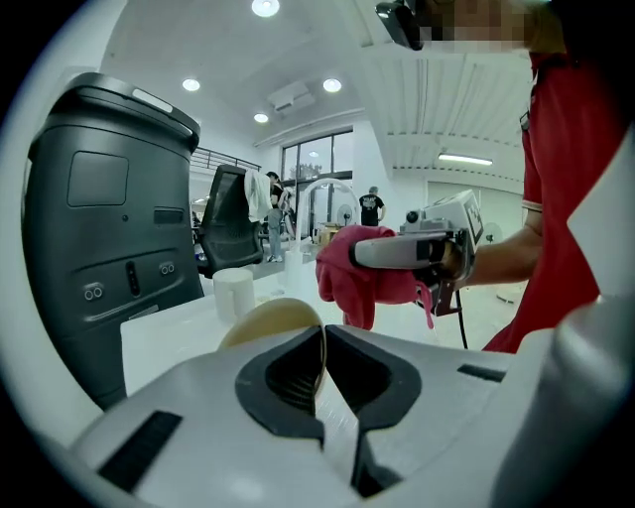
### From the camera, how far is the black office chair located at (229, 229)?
2.7 ft

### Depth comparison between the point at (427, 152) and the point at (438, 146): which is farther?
the point at (427, 152)

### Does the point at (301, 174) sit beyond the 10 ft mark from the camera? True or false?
true

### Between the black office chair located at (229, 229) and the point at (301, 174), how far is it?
17.2 ft

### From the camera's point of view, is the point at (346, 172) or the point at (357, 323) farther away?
the point at (346, 172)

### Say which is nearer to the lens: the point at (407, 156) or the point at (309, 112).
the point at (407, 156)

